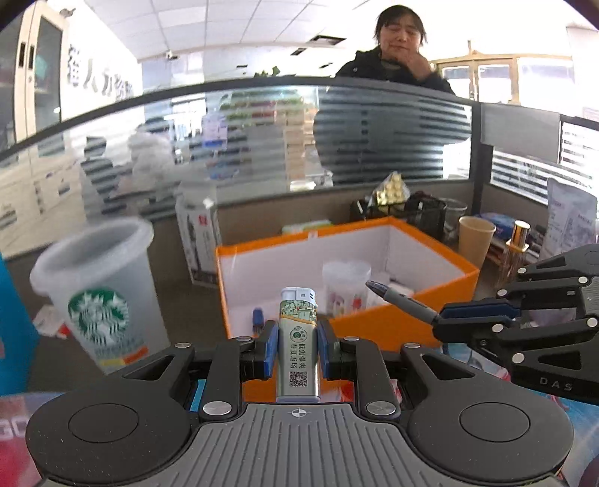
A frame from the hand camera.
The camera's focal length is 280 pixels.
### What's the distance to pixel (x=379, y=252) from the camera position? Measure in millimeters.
462 millimeters.

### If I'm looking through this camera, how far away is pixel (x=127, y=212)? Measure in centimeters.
42.4 centimeters.

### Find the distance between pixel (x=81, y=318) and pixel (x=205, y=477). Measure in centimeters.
26.5 centimeters.

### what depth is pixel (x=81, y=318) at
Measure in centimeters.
21.1 centimeters.

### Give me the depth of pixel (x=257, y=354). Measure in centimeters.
9.7 centimeters.

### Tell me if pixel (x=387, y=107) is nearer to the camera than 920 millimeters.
Yes.

